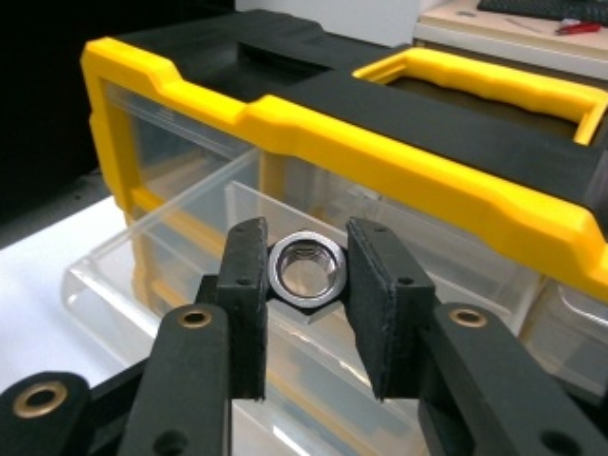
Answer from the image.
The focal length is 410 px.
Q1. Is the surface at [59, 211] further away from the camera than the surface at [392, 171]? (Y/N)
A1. Y

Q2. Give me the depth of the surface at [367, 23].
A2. 1319 millimetres

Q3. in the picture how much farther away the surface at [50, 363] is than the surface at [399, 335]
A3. 326 millimetres

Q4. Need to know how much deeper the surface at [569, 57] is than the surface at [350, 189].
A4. 875 millimetres

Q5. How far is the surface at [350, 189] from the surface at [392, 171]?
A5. 32 millimetres

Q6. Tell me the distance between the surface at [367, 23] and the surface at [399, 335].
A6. 1422 millimetres

